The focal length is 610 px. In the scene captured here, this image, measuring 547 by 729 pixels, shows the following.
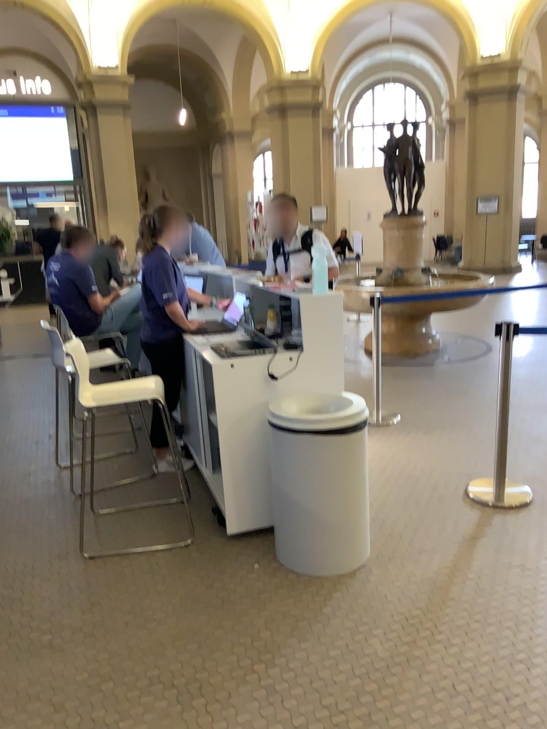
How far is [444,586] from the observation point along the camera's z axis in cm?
253

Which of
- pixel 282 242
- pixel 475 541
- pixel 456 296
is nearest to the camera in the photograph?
pixel 475 541

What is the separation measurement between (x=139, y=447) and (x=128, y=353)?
2.29ft

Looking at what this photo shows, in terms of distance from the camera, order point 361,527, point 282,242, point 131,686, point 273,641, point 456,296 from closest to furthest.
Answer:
point 131,686
point 273,641
point 361,527
point 282,242
point 456,296

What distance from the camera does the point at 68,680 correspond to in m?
2.10

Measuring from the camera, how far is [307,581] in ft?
8.64

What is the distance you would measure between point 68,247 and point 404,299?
2.56 metres

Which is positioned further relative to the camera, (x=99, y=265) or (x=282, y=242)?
(x=99, y=265)

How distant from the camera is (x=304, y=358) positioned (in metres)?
3.02

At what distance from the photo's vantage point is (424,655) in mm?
2152

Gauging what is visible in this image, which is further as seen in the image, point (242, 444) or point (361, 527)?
point (242, 444)

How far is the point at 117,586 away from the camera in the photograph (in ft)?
8.71

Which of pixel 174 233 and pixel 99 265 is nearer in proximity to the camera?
pixel 174 233

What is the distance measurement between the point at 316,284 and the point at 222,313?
82 centimetres

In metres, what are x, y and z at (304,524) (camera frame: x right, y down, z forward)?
(0.13, 0.70, 2.62)

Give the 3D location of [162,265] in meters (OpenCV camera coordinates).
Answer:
(-0.64, -0.56, 3.46)

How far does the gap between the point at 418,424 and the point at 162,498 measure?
199 cm

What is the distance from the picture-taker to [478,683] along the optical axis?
2021 millimetres

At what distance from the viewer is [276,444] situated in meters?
2.63

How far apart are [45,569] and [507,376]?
2472 mm

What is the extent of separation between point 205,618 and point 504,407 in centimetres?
183

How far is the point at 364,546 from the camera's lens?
8.91ft

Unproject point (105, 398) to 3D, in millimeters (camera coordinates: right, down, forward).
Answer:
(-828, 178, 2963)
